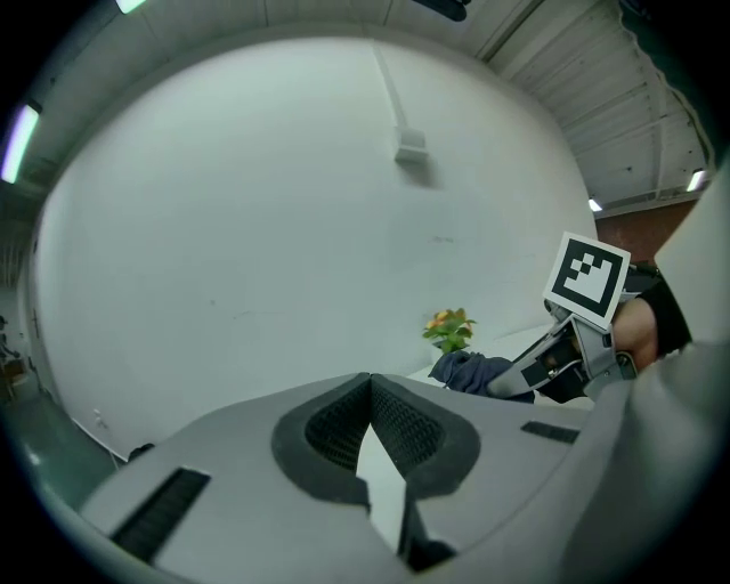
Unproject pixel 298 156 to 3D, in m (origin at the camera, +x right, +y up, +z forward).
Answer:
(-0.169, 0.327, 0.346)

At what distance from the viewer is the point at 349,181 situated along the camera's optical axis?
0.372 m

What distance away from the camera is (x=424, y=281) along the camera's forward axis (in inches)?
16.19

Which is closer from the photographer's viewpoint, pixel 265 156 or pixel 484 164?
pixel 265 156

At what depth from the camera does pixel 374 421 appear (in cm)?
9.2

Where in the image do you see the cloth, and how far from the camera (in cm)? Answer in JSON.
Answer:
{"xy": [473, 372], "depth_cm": 17.7}

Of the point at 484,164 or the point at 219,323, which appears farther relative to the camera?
the point at 484,164

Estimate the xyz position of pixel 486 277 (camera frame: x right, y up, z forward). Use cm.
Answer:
(35.2, 3.4, 44.9)

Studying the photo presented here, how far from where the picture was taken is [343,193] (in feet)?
1.216

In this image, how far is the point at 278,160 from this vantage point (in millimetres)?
337

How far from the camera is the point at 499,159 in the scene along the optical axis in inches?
18.42

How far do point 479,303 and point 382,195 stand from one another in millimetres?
398

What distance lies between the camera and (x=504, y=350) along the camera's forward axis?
0.382 meters

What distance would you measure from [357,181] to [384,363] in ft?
1.452

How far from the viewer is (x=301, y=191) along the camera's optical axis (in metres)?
0.353

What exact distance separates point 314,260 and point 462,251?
38.4cm

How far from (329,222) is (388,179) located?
190 millimetres

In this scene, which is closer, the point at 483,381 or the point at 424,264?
the point at 483,381
